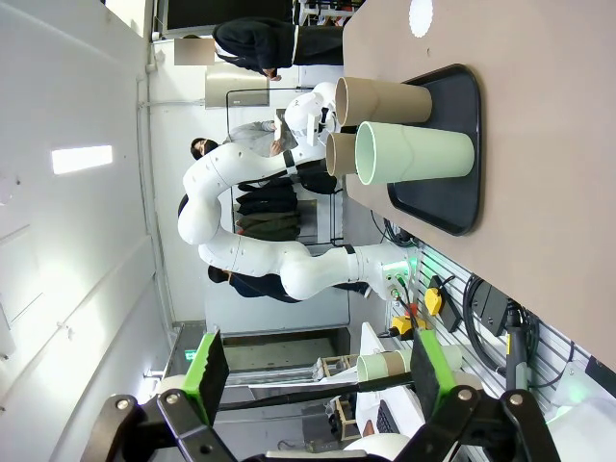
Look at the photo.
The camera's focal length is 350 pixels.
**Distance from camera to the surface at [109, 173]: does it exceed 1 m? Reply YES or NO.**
YES.

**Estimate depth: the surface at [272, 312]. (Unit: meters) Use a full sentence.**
Looking through the camera, the surface at [272, 312] is about 4.64 m away.

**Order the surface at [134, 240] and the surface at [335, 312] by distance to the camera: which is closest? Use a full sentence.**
Between the surface at [134, 240] and the surface at [335, 312], the one closer to the camera is the surface at [134, 240].

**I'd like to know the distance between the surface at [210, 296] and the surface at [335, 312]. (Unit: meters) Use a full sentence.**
Measured in 3D, the distance from the surface at [210, 296] to the surface at [335, 312] is 1.70 m.

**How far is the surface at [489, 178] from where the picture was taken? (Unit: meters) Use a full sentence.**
By my estimate, the surface at [489, 178] is 0.43 m from the camera.

